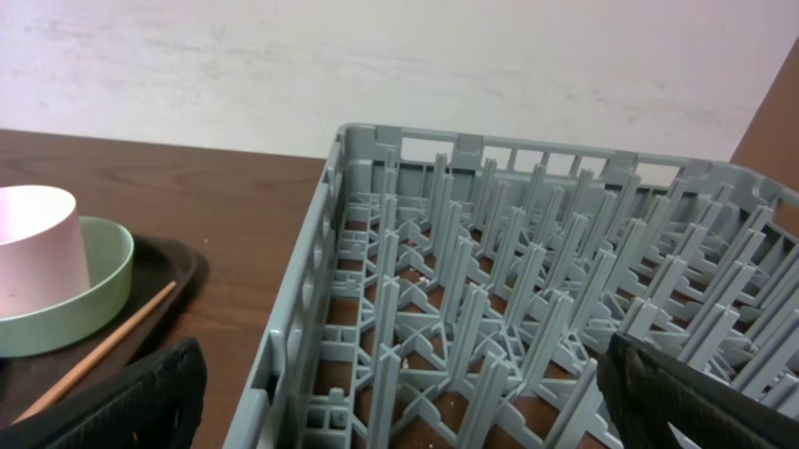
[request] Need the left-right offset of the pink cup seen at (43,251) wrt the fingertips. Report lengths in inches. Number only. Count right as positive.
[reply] -8.5
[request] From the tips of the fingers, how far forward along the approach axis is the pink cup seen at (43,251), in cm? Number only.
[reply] 14.2
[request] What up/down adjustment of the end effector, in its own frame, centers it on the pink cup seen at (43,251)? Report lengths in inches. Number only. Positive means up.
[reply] -1.8
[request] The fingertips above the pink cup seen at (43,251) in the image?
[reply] no
